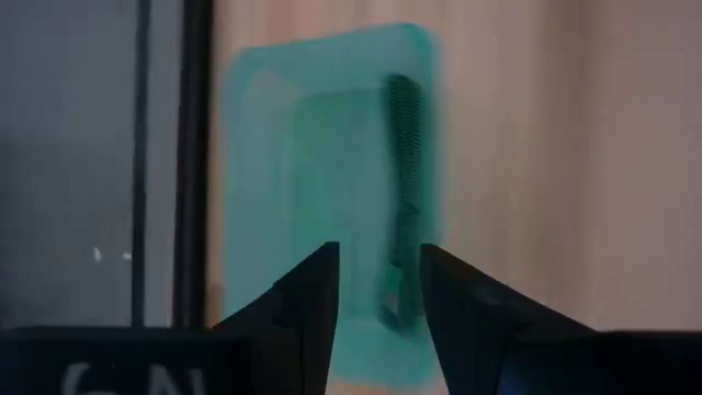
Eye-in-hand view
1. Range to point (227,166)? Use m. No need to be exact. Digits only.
0.28
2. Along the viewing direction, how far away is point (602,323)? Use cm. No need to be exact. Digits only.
20
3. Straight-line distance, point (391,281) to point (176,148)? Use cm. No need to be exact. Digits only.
20
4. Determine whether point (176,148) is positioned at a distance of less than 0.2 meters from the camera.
nope
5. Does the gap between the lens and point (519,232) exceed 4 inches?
yep
